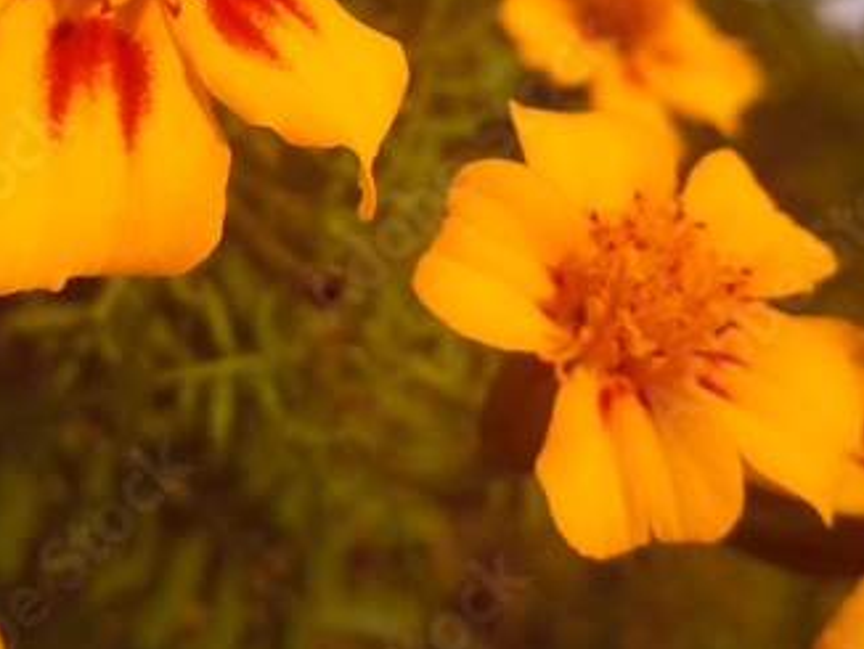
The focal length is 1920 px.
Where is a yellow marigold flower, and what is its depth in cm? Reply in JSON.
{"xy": [648, 329], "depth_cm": 12.7}
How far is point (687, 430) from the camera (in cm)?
12.3
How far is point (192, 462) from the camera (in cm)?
15.2
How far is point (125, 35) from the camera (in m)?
0.117
